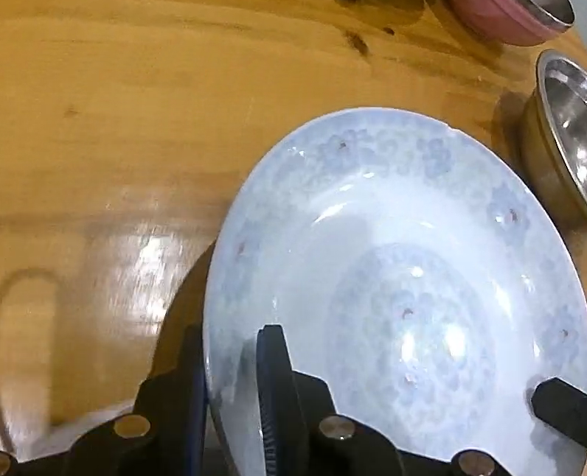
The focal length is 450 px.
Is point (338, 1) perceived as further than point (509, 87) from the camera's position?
No

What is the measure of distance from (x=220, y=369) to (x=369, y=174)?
9.1 centimetres

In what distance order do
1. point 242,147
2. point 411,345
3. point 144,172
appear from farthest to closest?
point 242,147 → point 144,172 → point 411,345

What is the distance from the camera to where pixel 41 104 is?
16.9 cm

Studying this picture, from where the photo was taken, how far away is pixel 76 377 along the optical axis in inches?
5.73

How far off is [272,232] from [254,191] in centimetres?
1.6

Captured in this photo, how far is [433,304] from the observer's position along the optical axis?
0.166m

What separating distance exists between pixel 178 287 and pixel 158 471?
0.349 feet

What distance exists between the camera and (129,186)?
0.575ft

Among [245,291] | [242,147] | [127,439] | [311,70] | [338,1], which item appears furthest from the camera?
[338,1]

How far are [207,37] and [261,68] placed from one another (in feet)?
0.105

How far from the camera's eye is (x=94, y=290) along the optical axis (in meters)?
0.158

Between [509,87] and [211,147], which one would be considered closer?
[211,147]

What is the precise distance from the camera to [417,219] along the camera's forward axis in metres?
0.173

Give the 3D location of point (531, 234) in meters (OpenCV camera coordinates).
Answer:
(0.108, -0.001, 0.185)

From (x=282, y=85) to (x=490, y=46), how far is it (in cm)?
21.4

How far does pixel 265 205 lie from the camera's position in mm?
135

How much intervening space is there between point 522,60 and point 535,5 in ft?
0.319

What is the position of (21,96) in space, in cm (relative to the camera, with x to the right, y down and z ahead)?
(-11.7, -6.3, 16.6)

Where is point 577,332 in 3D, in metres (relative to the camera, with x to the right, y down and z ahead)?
(0.128, 0.042, 0.171)

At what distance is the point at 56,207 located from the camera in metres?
0.160

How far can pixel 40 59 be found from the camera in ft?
0.573

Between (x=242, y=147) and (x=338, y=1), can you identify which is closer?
(x=242, y=147)
